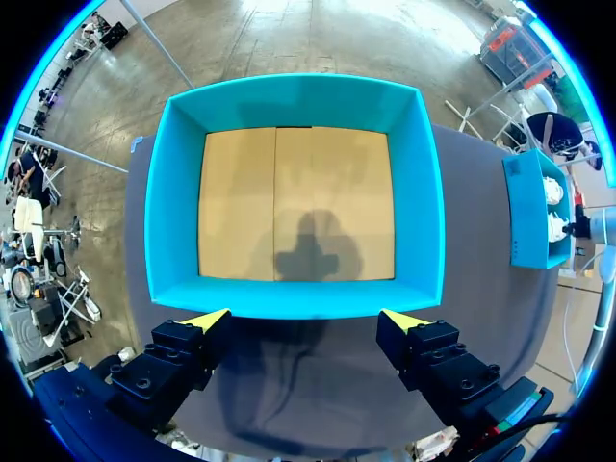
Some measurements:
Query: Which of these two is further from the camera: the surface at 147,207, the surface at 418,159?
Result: The surface at 418,159.
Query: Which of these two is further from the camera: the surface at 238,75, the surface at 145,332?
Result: The surface at 238,75.
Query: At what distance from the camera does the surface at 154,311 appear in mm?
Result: 341 mm.
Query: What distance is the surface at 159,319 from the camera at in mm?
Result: 341 mm.
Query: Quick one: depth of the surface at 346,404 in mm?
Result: 343 mm.
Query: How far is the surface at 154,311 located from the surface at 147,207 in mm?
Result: 284 mm.
